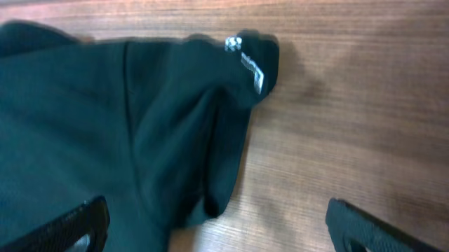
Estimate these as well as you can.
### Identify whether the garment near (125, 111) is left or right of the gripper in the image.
Left.

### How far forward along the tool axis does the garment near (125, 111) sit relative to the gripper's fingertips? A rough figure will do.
~0.10 m.

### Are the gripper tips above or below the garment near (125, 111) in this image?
Below.

